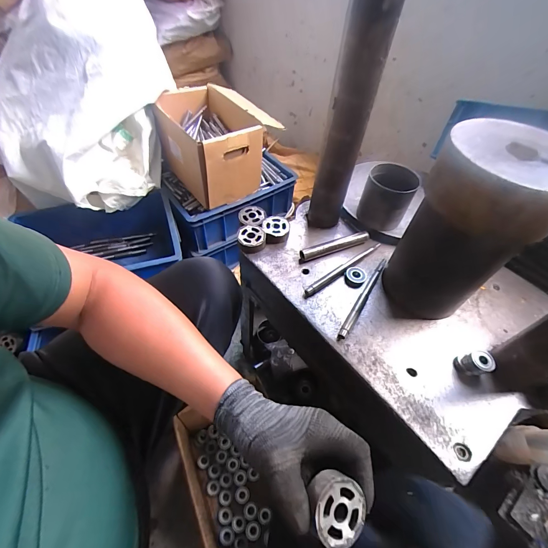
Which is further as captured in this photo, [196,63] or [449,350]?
[196,63]

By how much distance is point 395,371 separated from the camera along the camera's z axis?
415 mm

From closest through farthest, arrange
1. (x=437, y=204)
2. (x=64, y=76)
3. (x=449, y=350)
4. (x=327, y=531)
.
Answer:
(x=327, y=531), (x=437, y=204), (x=449, y=350), (x=64, y=76)

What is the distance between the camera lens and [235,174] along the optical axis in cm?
78.2

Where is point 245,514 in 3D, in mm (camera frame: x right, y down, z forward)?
(-59, 500, 614)

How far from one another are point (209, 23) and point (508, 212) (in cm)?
130.2

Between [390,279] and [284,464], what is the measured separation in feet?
1.126

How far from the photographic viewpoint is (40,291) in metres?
0.277

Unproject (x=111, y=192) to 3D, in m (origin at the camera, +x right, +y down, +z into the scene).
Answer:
(-0.390, -0.196, 0.709)

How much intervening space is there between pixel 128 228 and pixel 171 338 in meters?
0.685

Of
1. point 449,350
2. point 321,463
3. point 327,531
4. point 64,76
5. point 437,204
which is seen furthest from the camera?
point 64,76

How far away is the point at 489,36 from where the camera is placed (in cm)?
75.4

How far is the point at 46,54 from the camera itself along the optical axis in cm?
69.0

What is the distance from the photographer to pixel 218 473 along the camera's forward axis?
2.154ft

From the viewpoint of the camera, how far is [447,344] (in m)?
0.446

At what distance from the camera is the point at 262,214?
56.1 centimetres

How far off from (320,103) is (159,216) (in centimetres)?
78.2

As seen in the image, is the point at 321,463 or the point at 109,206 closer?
the point at 321,463

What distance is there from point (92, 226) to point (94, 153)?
287 mm

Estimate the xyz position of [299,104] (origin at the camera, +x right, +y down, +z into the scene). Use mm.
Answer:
(106, -701, 1220)

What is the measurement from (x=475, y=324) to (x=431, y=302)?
0.306 ft

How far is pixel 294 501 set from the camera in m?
0.241

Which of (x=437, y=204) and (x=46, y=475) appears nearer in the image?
(x=46, y=475)
